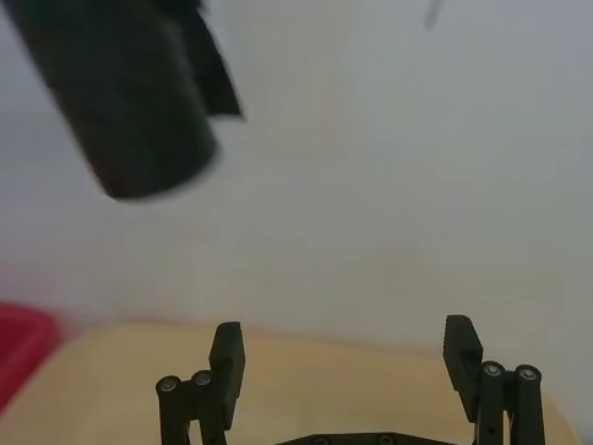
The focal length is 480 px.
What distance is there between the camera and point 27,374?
33.2cm

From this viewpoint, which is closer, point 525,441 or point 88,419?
point 525,441

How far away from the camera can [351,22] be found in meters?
0.26

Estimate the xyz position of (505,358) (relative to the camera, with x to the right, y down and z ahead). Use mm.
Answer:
(160, 104, 360)

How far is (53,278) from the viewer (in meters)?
0.36

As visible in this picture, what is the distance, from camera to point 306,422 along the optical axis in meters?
0.35

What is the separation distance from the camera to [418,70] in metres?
0.27

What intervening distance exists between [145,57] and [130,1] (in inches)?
0.57

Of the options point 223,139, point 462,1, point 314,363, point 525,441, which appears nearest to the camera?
point 525,441

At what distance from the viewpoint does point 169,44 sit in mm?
144

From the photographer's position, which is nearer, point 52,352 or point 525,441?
point 525,441

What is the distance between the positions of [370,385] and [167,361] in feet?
0.49

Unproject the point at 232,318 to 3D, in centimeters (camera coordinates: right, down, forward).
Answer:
(-4.8, 7.1, 36.2)

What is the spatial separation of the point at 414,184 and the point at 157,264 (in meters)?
0.19

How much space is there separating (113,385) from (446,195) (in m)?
0.28

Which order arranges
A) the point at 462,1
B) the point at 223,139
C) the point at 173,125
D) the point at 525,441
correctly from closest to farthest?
1. the point at 525,441
2. the point at 173,125
3. the point at 462,1
4. the point at 223,139

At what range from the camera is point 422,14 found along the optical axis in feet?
0.84

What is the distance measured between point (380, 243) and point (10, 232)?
25.5cm

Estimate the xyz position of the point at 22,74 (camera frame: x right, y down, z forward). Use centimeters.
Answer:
(-15.9, -8.6, 28.7)

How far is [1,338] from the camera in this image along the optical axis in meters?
0.36

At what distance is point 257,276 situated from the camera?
0.34m

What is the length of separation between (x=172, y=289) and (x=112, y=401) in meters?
0.10

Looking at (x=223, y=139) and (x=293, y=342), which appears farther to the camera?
(x=293, y=342)
